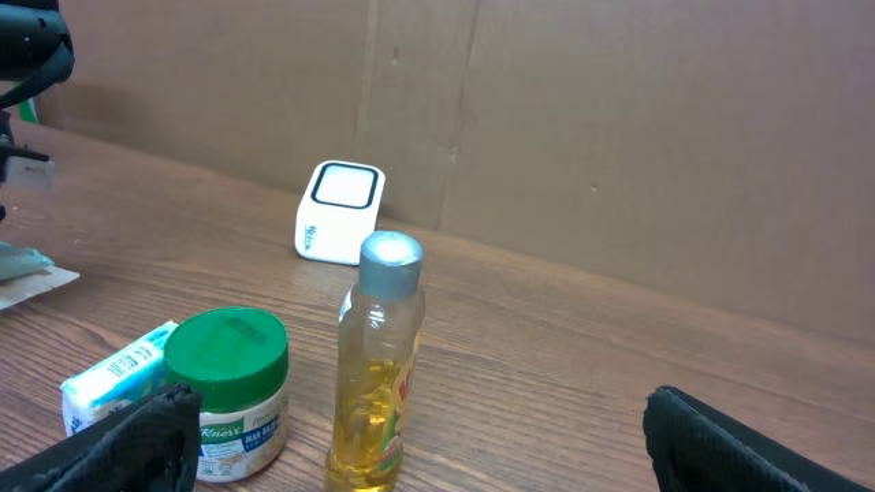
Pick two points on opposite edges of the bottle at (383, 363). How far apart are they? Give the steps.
Actual size: about 3.9 cm
Endpoints: (339, 357), (412, 368)
Size in the image = sqrt((412 - 339)^2 + (368 - 357)^2) = 74 px
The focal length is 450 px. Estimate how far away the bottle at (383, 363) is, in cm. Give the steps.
Depth = focal length * actual size / size in the image = 450 * 3.9 / 74 = 23.7 cm
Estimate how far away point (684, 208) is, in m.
0.55
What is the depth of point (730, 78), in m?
0.49
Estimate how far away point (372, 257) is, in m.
0.21
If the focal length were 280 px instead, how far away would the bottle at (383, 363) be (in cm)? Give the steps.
Depth = focal length * actual size / size in the image = 280 * 3.9 / 74 = 14.8 cm
